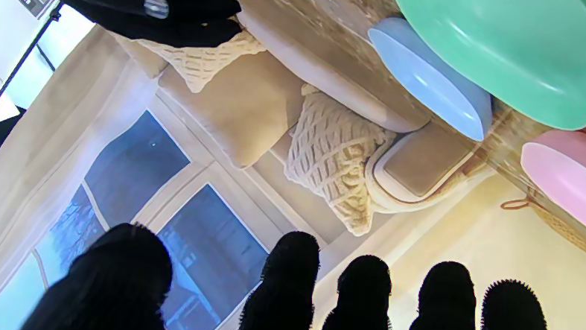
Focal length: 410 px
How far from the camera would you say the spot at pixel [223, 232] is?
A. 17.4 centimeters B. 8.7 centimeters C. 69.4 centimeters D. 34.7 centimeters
C.
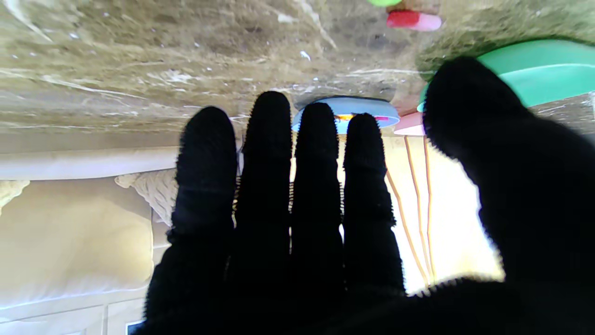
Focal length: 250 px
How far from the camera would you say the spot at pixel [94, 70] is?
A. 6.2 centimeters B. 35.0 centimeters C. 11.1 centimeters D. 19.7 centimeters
D.
